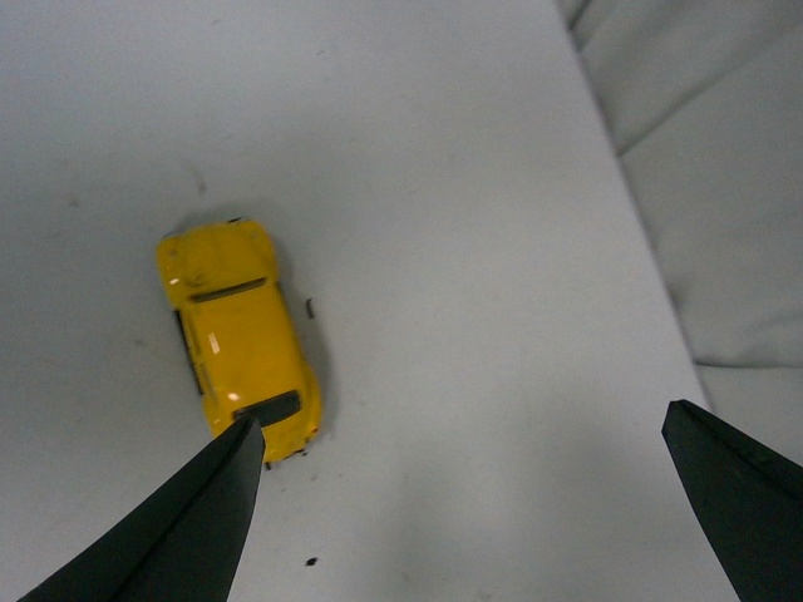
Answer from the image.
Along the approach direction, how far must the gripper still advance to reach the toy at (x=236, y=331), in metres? The toy at (x=236, y=331): 0.085m.
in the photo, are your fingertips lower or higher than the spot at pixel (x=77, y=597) In the photo, the fingertips appear higher than the spot at pixel (x=77, y=597).
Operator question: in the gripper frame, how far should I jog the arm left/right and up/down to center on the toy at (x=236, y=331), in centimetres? The gripper should go 7.2cm left and 3.5cm down.
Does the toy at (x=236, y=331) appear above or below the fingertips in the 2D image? The toy at (x=236, y=331) appears above the fingertips in the 2D image.
